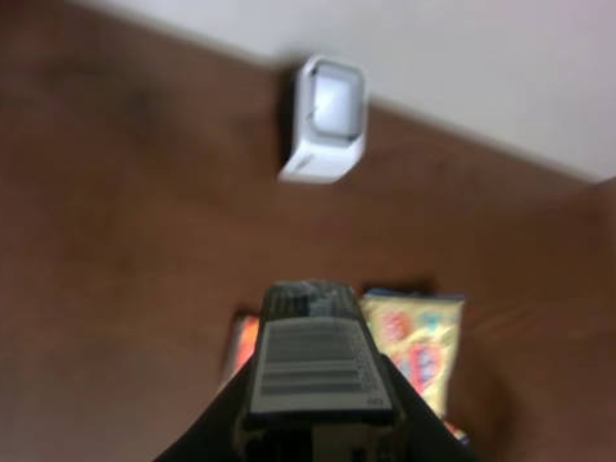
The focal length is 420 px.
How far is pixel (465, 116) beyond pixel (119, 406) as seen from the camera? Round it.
Approximately 30 centimetres
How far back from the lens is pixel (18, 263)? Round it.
Approximately 36 centimetres
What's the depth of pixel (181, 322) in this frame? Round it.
Approximately 41 centimetres
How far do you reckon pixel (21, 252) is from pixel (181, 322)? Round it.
Approximately 15 centimetres
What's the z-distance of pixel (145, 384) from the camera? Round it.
Approximately 38 centimetres
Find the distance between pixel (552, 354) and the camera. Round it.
Approximately 71 centimetres
